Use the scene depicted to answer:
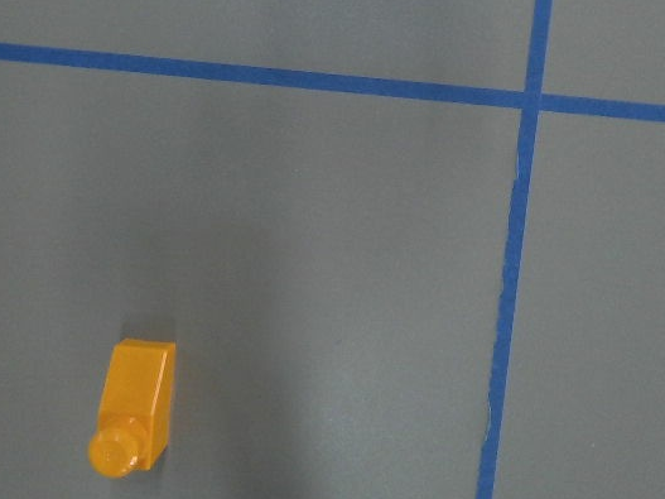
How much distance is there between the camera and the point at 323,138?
346mm

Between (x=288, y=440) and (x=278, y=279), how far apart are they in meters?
0.099

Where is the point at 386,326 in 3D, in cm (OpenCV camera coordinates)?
(3.3, 4.6, 35.5)

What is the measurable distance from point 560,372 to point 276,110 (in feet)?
0.761

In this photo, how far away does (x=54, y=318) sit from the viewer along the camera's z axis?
350 millimetres

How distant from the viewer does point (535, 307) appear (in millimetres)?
355

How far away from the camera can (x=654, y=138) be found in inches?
13.75

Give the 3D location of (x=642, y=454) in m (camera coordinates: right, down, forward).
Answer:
(0.189, 0.124, 0.363)

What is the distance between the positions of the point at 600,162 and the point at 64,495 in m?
0.383

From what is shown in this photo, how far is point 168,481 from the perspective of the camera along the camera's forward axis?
1.177 ft

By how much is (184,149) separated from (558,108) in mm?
223

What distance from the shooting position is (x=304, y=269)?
35.1 centimetres

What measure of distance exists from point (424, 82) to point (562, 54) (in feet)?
0.269

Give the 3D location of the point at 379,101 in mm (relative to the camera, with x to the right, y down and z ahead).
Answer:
(28, -87, 345)

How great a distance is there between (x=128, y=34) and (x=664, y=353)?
37.3cm

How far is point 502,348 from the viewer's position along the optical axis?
1.171ft

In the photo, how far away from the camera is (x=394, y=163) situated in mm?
348

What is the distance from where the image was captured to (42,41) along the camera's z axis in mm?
338
